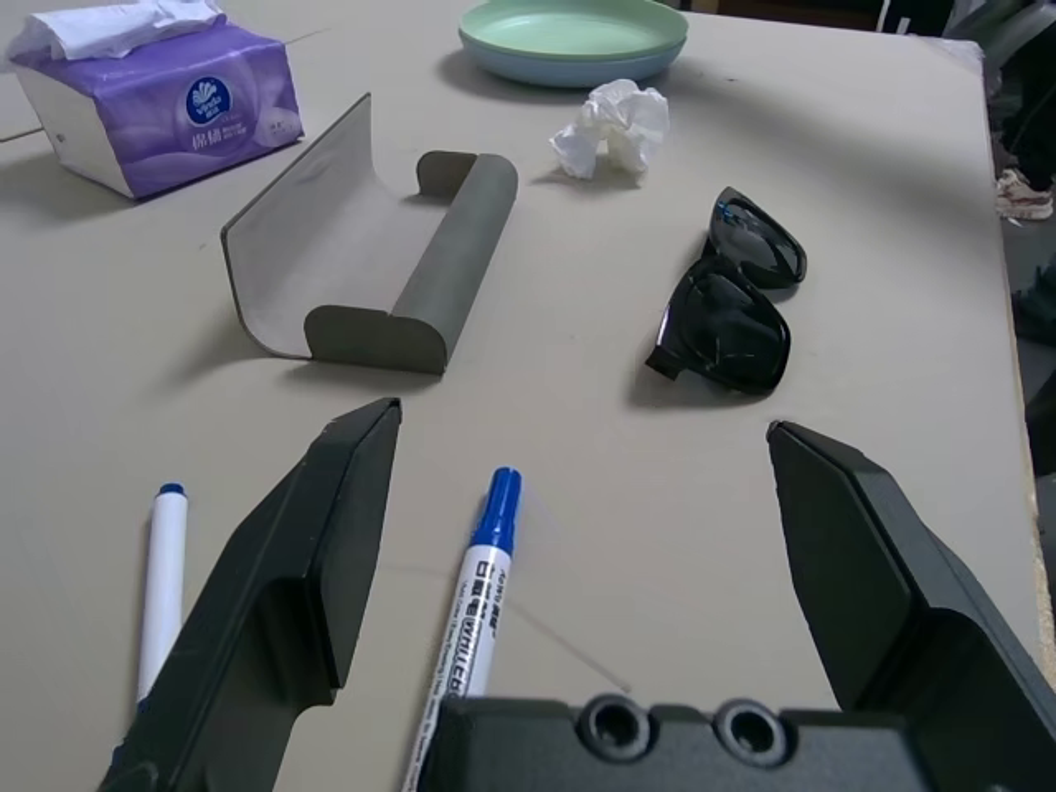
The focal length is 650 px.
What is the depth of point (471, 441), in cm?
24.3
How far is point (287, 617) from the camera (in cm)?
8.0
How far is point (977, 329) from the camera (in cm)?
29.6
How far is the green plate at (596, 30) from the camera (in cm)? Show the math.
True span ≈ 19.1 cm
Edge pixels: (461, 30), (687, 30)
Apparent span = 687 − 461 = 226 px
Distance = focal length × true span / apparent span = 650 × 19.1 / 226 = 54.9 cm
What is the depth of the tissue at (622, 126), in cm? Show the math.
True span ≈ 6.5 cm
Edge pixels: (577, 178), (654, 91)
Apparent span = √((654 − 577)² + (178 − 91)²) = 116 px
Distance = focal length × true span / apparent span = 650 × 6.5 / 116 = 36.4 cm
